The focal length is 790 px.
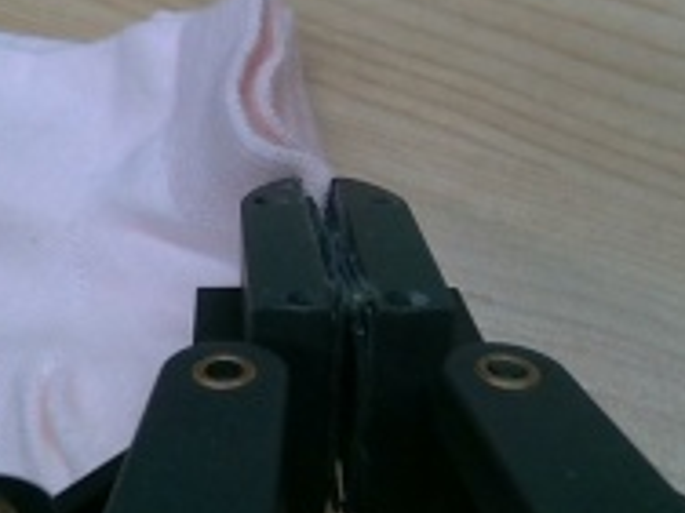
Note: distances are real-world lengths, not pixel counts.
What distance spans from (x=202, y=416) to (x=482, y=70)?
0.320 feet

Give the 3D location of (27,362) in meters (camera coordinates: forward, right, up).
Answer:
(0.108, -0.044, -0.015)

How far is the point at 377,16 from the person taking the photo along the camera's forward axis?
152mm

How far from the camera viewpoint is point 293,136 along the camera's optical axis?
4.63 inches

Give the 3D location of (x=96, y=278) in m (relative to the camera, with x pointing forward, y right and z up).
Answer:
(0.117, -0.037, -0.003)

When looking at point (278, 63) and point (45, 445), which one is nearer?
point (45, 445)

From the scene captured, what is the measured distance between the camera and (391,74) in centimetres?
14.5

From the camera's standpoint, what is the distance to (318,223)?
9.6 cm

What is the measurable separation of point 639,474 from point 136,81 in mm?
106

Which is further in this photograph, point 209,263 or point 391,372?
point 209,263

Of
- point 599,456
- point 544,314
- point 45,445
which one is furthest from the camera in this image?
point 544,314

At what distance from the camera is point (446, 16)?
0.490 ft

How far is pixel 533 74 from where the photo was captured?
140 millimetres

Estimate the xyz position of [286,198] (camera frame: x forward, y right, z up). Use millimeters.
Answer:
(97, -7, 7)

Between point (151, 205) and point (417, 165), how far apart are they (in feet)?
0.150

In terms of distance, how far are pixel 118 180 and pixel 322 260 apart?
53 mm

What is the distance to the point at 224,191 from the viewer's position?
11.3cm

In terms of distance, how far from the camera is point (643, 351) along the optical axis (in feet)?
0.382

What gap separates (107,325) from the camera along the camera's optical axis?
111 millimetres

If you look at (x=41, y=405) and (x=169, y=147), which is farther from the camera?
(x=169, y=147)

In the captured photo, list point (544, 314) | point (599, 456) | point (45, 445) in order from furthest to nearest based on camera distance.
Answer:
point (544, 314) > point (45, 445) > point (599, 456)

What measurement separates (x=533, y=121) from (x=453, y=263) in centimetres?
3.0
